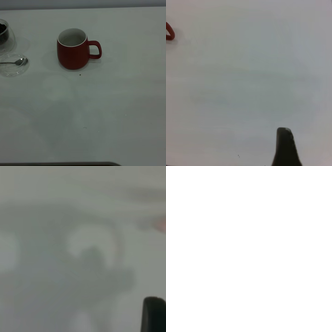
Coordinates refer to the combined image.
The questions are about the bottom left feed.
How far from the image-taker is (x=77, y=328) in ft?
1.17

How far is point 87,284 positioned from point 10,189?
0.13m

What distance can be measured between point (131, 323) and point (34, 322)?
0.349 ft

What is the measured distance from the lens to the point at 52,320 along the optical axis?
35.3 centimetres

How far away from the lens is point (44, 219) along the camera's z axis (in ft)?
1.15

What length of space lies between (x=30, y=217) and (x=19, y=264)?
5.2cm

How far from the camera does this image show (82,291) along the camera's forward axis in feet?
1.16

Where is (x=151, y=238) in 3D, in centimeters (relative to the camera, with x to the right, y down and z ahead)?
(7.6, -1.2, 36.0)

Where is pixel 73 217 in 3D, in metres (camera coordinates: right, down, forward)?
(-0.010, -0.034, 0.352)

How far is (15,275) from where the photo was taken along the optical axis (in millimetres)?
348

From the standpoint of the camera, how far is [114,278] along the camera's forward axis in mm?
357

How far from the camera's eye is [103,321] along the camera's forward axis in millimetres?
358

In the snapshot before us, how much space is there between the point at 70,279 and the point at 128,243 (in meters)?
0.08

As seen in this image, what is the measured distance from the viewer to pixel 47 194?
13.73 inches

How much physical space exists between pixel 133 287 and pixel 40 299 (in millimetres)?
104

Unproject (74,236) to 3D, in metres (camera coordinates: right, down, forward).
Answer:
(-0.010, -0.014, 0.353)

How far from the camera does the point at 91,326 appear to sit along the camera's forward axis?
14.05 inches

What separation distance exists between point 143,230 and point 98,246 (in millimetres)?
53
